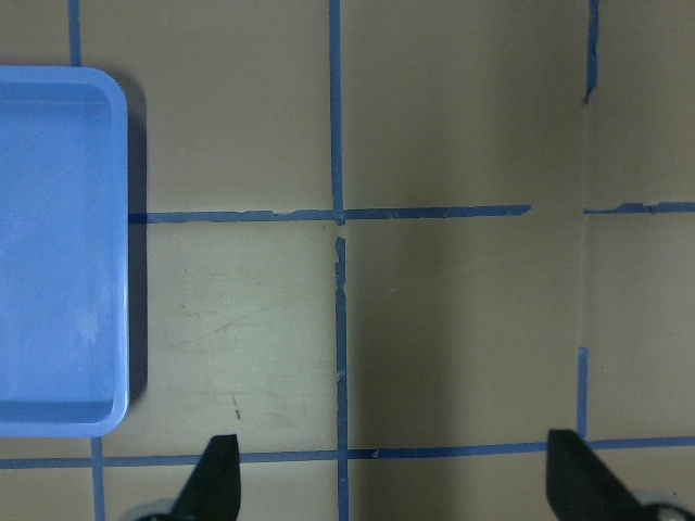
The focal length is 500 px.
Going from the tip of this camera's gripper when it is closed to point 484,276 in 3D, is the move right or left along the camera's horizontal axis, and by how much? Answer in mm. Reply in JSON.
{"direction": "right", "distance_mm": 119}

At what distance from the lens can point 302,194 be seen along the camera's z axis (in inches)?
18.98

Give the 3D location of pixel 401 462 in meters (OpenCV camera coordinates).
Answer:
(0.051, 0.202, 0.507)

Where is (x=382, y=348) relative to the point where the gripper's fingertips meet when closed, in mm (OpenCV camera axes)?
(19, 28, 336)

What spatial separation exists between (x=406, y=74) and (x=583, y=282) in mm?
267

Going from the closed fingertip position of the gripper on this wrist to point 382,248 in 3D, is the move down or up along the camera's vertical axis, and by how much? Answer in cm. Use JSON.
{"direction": "up", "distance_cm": 7.2}

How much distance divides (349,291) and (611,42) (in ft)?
1.135

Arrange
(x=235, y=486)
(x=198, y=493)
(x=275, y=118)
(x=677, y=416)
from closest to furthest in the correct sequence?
(x=198, y=493) < (x=235, y=486) < (x=275, y=118) < (x=677, y=416)

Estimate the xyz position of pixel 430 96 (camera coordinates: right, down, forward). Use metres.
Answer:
(0.076, -0.158, 0.478)

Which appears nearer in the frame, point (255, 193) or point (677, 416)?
point (255, 193)

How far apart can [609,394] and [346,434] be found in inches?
10.56

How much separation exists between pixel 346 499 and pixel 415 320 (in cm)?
19.5

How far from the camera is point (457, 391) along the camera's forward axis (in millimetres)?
502

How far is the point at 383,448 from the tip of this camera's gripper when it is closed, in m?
0.369

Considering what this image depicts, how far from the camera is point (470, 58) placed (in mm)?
476

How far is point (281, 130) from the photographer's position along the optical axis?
0.476 m

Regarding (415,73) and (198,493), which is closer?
(198,493)

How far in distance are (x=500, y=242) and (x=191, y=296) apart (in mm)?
304

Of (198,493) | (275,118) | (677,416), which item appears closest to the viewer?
(198,493)

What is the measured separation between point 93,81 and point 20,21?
106 millimetres

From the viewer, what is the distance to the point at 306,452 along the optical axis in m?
0.503

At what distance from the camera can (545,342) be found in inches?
19.73

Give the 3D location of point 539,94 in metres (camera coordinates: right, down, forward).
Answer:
(0.180, -0.160, 0.481)

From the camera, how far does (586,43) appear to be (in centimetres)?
47.8

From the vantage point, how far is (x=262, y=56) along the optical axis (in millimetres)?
470

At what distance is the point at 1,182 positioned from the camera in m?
0.471
